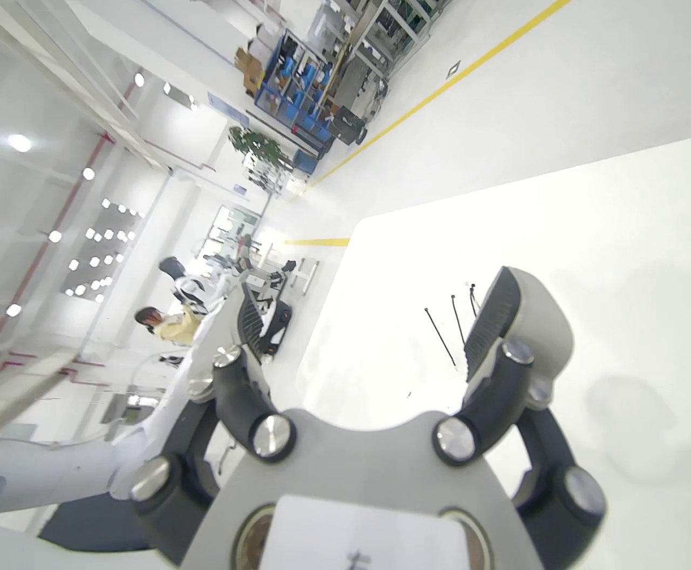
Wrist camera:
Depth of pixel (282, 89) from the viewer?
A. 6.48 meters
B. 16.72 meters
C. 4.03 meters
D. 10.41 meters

C. 4.03 meters

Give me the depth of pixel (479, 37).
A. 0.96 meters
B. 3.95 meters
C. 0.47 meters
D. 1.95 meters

D. 1.95 meters

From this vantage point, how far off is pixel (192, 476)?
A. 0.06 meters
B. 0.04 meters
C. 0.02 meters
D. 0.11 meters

A. 0.06 meters

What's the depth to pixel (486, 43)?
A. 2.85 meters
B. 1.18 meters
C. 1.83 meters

C. 1.83 meters

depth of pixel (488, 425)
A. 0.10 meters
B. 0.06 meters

B. 0.06 meters

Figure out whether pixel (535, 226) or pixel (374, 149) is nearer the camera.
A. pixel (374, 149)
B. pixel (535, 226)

B. pixel (535, 226)

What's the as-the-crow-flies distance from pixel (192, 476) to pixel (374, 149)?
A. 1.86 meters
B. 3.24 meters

B. 3.24 meters

